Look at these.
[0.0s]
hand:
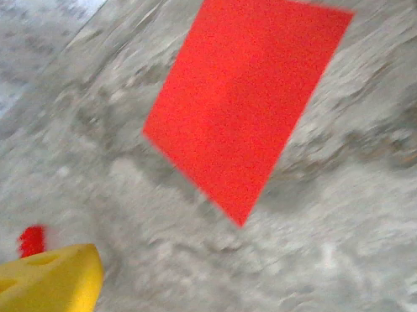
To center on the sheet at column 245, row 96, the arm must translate left.
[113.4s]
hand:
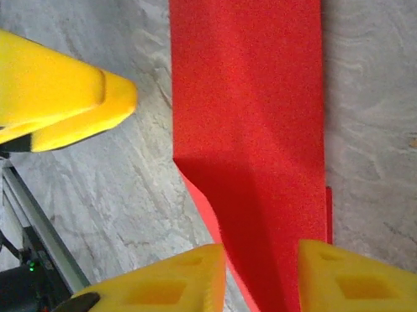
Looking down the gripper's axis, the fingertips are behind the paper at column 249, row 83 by 5.3 cm.
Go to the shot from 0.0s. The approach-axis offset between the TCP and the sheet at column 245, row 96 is 21.2 cm.
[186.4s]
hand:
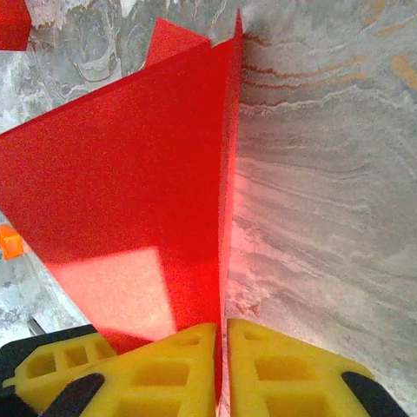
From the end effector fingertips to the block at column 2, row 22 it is 23.2 cm.
